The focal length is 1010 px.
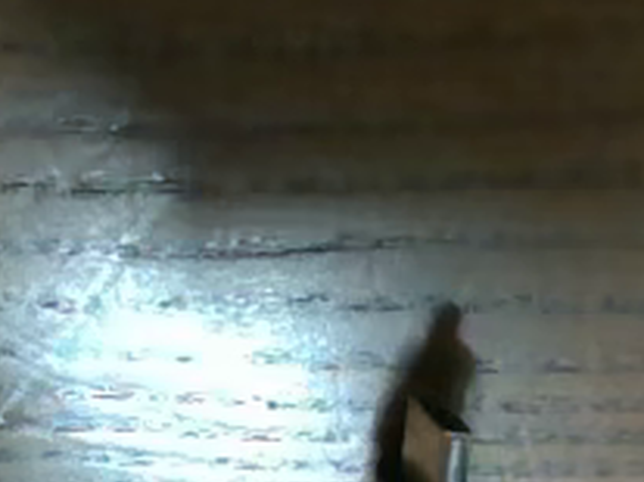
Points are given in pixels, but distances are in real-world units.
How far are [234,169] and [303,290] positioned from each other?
11mm

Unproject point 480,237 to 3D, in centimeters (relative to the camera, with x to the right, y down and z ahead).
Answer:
(1.1, 0.0, 7.0)

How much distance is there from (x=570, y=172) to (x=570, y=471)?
0.028 m

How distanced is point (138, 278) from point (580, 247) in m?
0.030

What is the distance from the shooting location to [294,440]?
7.9cm

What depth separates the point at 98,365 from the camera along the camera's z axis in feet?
0.241

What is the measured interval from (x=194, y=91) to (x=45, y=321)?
2.1 centimetres

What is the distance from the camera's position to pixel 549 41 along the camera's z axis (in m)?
0.063

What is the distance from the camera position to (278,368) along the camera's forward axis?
7.5 centimetres

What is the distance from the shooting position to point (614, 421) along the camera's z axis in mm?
80

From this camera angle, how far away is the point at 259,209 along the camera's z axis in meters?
0.067

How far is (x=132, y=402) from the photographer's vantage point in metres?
0.076

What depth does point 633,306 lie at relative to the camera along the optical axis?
2.90 inches

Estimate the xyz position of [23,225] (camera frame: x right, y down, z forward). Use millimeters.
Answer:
(-20, -1, 67)

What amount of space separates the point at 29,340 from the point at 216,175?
1.9 centimetres

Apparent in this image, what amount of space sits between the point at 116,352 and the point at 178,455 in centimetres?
1.1

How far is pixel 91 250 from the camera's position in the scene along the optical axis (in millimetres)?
68

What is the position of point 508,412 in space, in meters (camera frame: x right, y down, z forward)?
(0.014, 0.013, 0.079)
